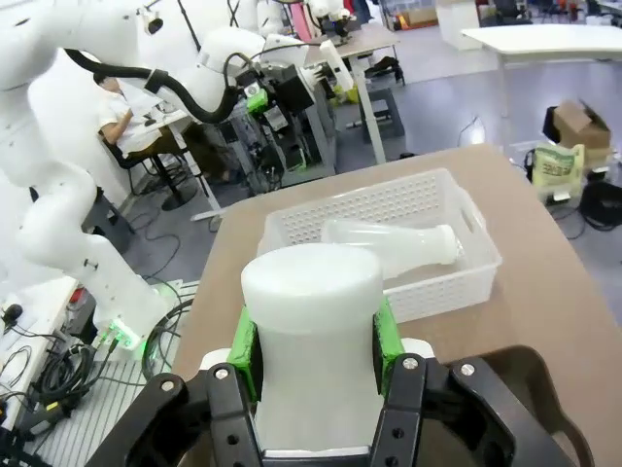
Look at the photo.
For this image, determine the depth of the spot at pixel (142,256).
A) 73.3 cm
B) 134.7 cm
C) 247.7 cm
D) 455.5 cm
C)

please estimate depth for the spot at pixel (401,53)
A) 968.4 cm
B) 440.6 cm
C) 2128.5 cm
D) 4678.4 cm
B)

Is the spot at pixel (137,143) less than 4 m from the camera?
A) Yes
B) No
A)

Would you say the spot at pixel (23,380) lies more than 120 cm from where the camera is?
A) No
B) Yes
A)

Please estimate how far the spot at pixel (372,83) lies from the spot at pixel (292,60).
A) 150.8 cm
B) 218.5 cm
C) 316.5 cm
C)

